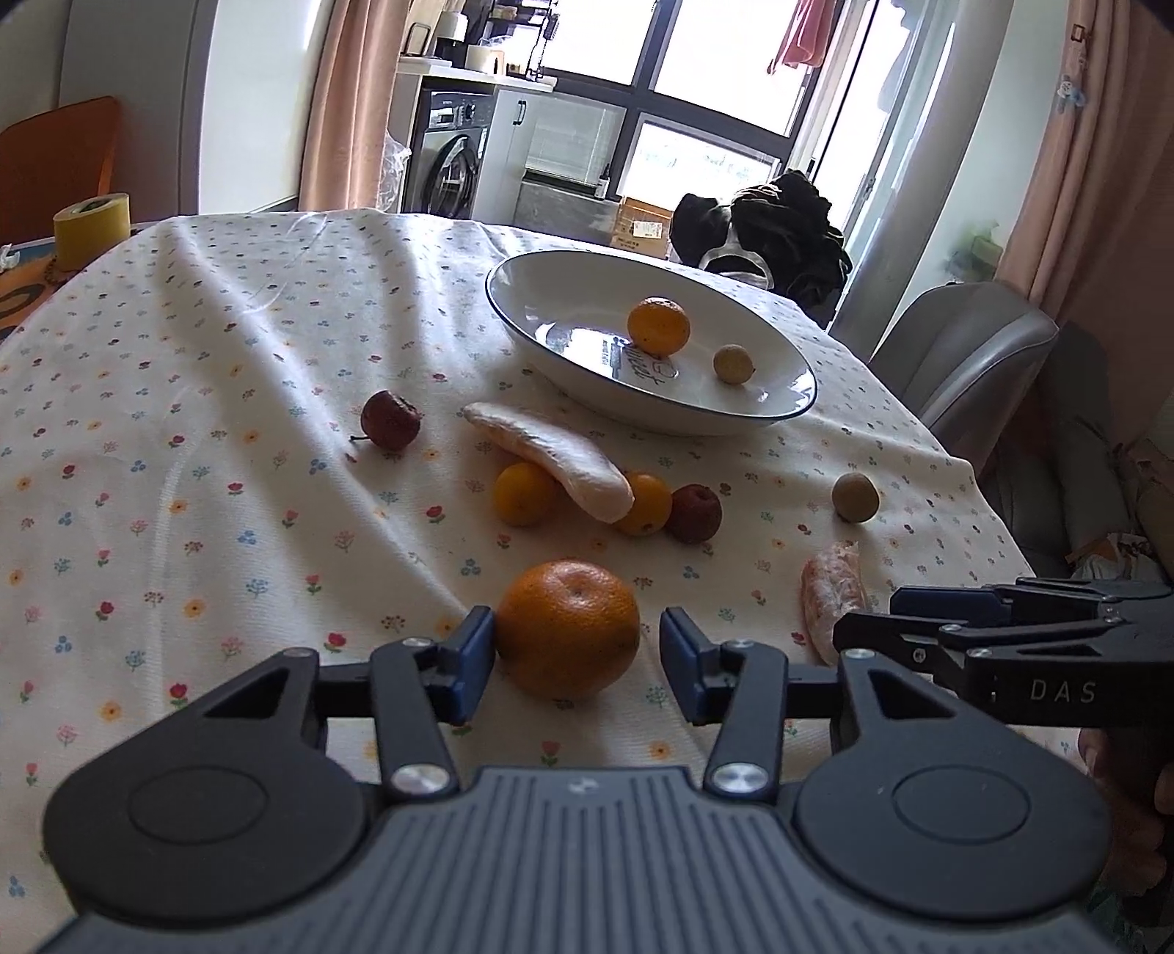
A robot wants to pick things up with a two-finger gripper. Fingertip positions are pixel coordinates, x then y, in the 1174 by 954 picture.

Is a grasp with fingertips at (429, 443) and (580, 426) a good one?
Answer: No

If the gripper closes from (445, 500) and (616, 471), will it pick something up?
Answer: Yes

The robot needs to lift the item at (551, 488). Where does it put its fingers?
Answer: [[546, 554], [620, 525]]

